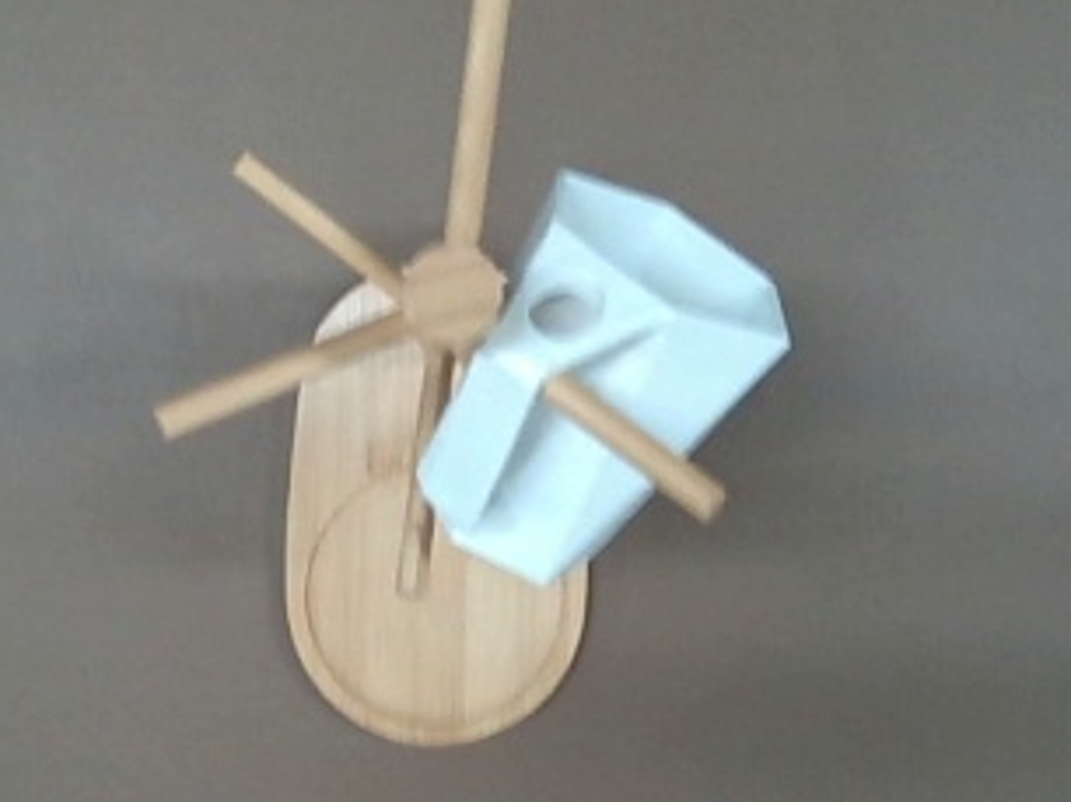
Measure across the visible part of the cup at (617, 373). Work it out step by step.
True size ≈ 11.8 cm
Edges: (519, 571), (694, 221)
Size in the image = sqrt((694 - 519)^2 + (571 - 221)^2) = 391 px
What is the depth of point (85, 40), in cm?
61.8
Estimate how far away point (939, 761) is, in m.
0.630
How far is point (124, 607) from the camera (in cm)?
63.5
